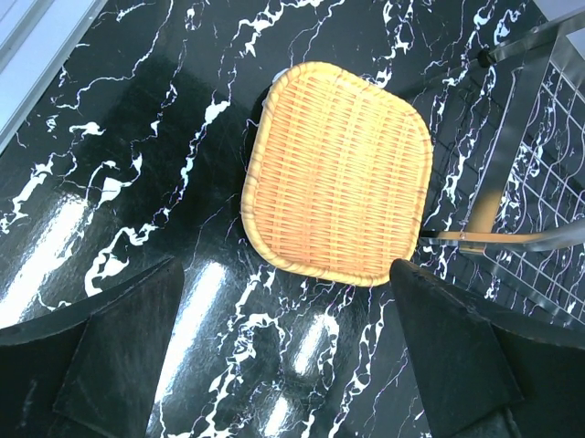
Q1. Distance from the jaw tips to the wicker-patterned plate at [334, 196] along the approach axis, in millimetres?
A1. 169 mm.

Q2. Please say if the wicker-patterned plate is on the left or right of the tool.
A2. Right.

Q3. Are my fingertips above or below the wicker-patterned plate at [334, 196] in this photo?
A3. Below.

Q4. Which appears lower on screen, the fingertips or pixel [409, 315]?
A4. Pixel [409, 315].

